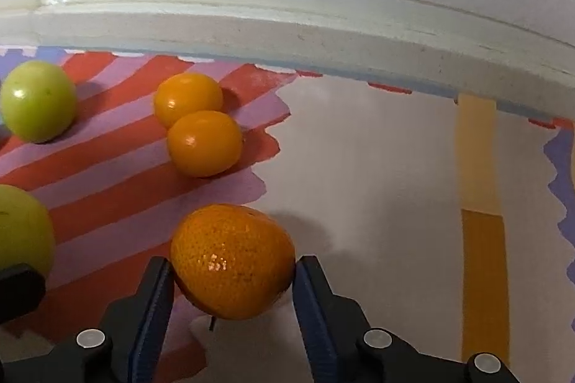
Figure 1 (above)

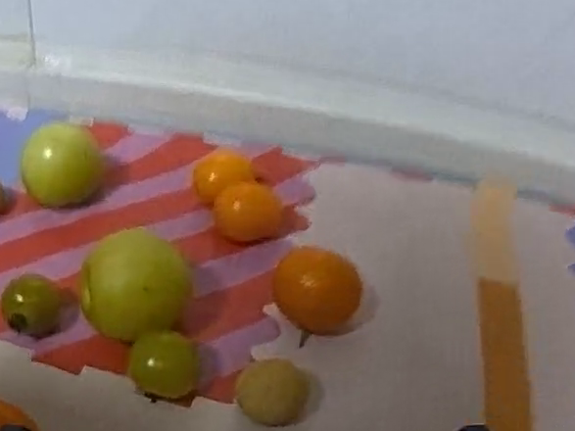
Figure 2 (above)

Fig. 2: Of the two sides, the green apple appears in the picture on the left.
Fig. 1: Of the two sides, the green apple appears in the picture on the left.
